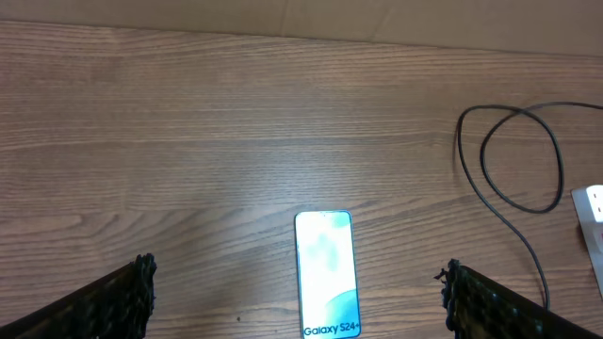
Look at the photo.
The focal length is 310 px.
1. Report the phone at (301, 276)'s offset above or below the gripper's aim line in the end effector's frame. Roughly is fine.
Down by 8in.
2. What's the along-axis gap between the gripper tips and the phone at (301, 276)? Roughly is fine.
8in.
